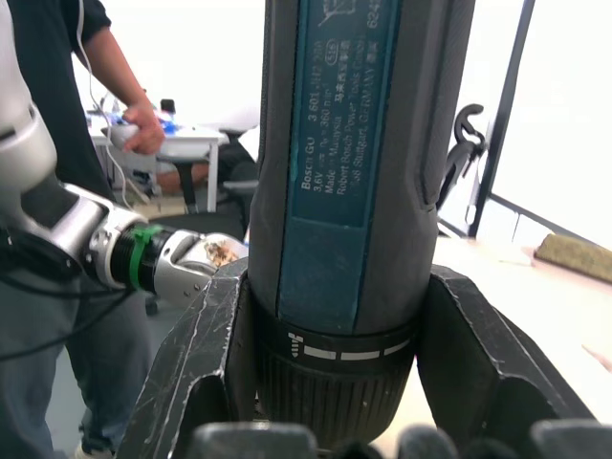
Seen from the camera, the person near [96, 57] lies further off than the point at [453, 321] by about 0.677m.
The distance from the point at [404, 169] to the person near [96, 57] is 0.876m.
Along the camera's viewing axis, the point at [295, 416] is 0.081m out.
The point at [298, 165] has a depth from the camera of 0.064m.
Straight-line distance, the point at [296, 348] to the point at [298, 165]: 0.036m.
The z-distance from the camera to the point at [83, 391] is 0.859m.
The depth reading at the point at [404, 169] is 0.062m.
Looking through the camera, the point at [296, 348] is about 0.074m away.
